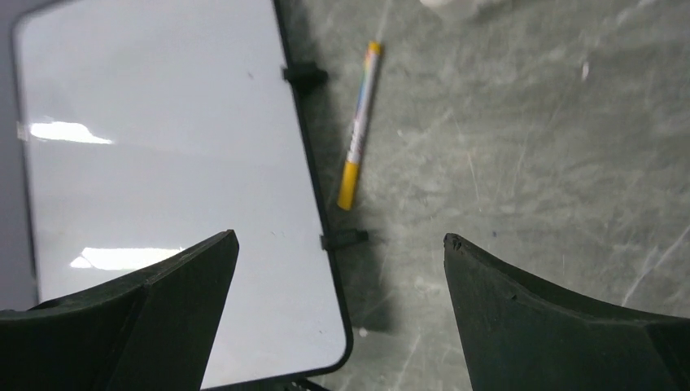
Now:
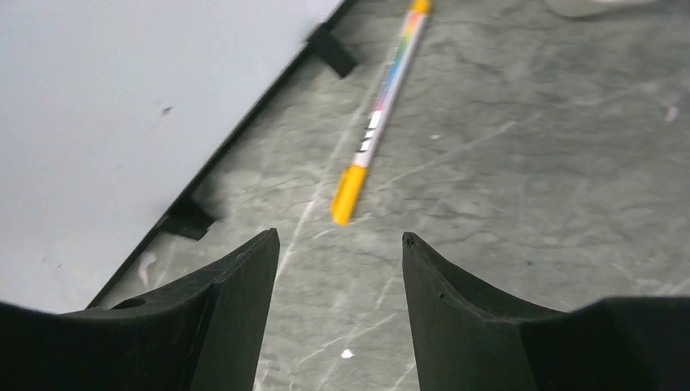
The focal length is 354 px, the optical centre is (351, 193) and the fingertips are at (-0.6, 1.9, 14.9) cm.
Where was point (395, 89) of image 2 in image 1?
[365, 103]
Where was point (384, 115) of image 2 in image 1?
[361, 123]
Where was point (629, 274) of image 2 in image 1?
[599, 238]
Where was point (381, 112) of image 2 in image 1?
[358, 121]
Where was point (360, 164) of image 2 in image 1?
[351, 161]
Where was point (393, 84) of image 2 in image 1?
[363, 100]
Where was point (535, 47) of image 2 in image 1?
[455, 51]
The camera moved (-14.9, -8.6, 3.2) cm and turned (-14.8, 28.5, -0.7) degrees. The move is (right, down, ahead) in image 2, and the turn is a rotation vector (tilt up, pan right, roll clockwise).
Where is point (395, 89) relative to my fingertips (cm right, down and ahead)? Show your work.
Same point in image 1: (365, 103)
Lens distortion: small
With the camera's turn undone = (365, 103) rotated by (14.8, -28.5, 0.7) degrees = (168, -25)
Disparity in x = 168 - 395 = -227 px
Pixels from centre = 168 - 351 = -183 px
Depth = (focal length * move right - pixels from centre * move ahead) / disparity = (354 * (-14.9) - (-183) * 3.2) / (-227) = (-5274.6 - (-585.6)) / (-227) = -4689 / (-227) = 20.7 cm
Right of the camera = (x - centre x) * depth / focal length = (395 - 351) * 20.7 / 354 = 2.6 cm
Down from the camera = (y - centre y) * depth / focal length = (89 - 193) * 20.7 / 354 = -6.1 cm
From the fingertips = (right, down, depth) - fingertips = (2.6, -6.1, 20.7) - (-0.6, 1.9, 14.9) = (3.2, -8.0, 5.8) cm
Between the fingers? no
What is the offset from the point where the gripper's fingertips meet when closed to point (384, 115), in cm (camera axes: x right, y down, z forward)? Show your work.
Same point in image 1: (361, 123)
Lens distortion: small
With the camera's turn undone = (361, 123) rotated by (14.8, -28.5, 0.7) degrees = (163, 1)
Disparity in x = 163 - 384 = -221 px
Pixels from centre = 163 - 351 = -188 px
Depth = (focal length * move right - pixels from centre * move ahead) / disparity = (354 * (-14.9) - (-188) * 3.2) / (-221) = (-5274.6 - (-601.6)) / (-221) = -4673 / (-221) = 21.1 cm
Right of the camera = (x - centre x) * depth / focal length = (384 - 351) * 21.1 / 354 = 2.0 cm
Down from the camera = (y - centre y) * depth / focal length = (115 - 193) * 21.1 / 354 = -4.6 cm
From the fingertips = (right, down, depth) - fingertips = (2.0, -4.6, 21.1) - (-0.6, 1.9, 14.9) = (2.6, -6.5, 6.2) cm
Between the fingers? no
